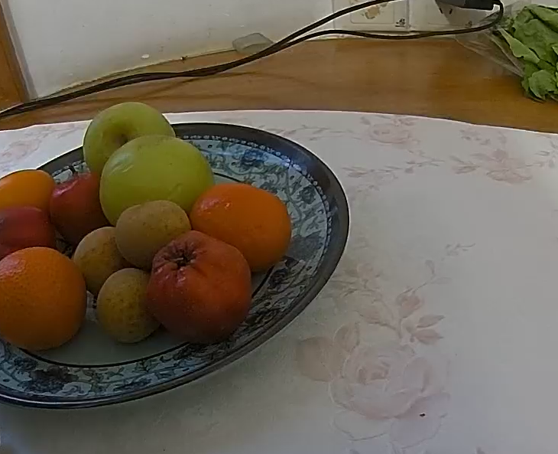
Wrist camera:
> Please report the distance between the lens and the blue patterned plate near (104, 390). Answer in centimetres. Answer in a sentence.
In this image, the depth of the blue patterned plate near (104, 390) is roughly 12.8 centimetres.
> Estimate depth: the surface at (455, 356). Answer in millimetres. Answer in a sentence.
The range from the camera to the surface at (455, 356) is 146 millimetres.
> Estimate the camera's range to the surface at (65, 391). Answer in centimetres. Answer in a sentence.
The range from the camera to the surface at (65, 391) is 12.7 centimetres.
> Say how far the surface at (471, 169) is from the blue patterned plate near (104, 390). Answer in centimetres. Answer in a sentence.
The actual distance between the surface at (471, 169) and the blue patterned plate near (104, 390) is close to 21.1 centimetres.
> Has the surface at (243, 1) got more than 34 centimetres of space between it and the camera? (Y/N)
Y
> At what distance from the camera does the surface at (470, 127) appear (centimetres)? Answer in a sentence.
Looking through the camera, the surface at (470, 127) is about 29.0 centimetres away.
